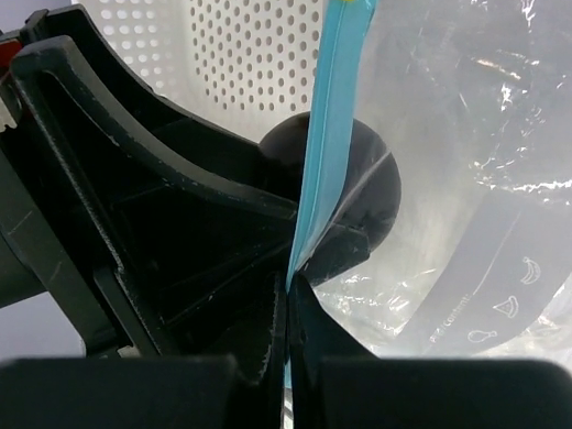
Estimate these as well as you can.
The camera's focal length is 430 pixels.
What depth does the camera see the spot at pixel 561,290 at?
0.239 m
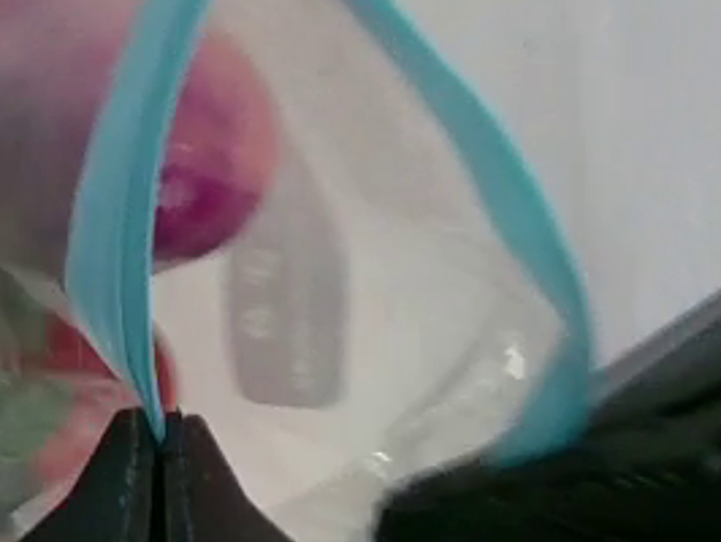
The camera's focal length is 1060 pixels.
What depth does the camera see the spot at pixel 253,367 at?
0.411 m
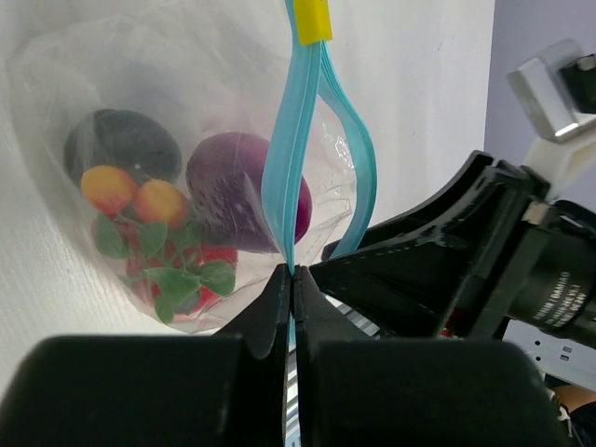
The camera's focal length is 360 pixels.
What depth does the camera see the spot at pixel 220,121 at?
0.297 m
